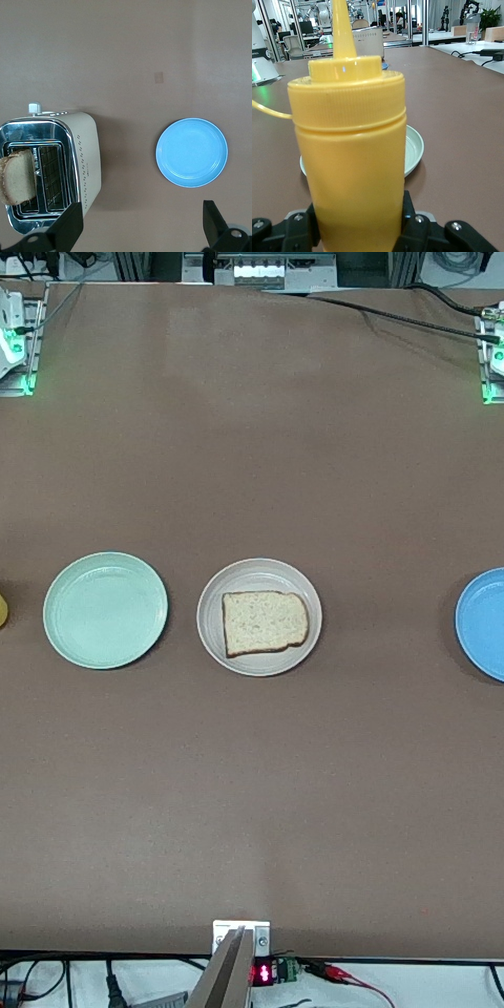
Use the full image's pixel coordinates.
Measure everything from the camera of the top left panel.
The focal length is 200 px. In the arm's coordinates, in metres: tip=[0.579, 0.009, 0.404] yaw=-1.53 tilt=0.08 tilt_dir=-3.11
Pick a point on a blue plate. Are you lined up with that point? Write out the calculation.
Blue plate: at (191, 152)
Where the gripper would land: (153, 126)
Gap right in the image ≈ 0.106 m
Gap up in the image ≈ -0.076 m
Image right, in the arm's axes = (cos(yaw), sin(yaw)) = (cos(-1.53), sin(-1.53)) = (0.041, -0.999)
Image up, in the arm's axes = (-sin(yaw), cos(yaw)) = (0.999, 0.041)
Move = gap right × image right + gap up × image up = 0.106 × (0.041, -0.999) + (-0.076) × (0.999, 0.041) = (-0.072, -0.109) m
Goal = tip + move = (0.579, 0.009) + (-0.072, -0.109) = (0.507, -0.100) m
Distance to move = √((-0.072)² + (-0.109)²) = 0.131 m
Lined up (within 0.02 m)? 0.131 ≥ 0.02, so no
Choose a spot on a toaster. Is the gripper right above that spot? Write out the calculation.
Toaster: at (84, 158)
Where the gripper would land: (153, 126)
Gap right in the image ≈ -0.149 m
Gap up in the image ≈ -0.047 m
Image right, in the arm's axes = (cos(yaw), sin(yaw)) = (cos(-1.53), sin(-1.53)) = (0.041, -0.999)
Image up, in the arm's axes = (-sin(yaw), cos(yaw)) = (0.999, 0.041)
Move = gap right × image right + gap up × image up = -0.149 × (0.041, -0.999) + (-0.047) × (0.999, 0.041) = (-0.053, 0.147) m
Goal = tip + move = (0.579, 0.009) + (-0.053, 0.147) = (0.526, 0.156) m
Distance to move = √((-0.053)² + 0.147²) = 0.156 m
Lined up (within 0.02 m)? 0.156 ≥ 0.02, so no
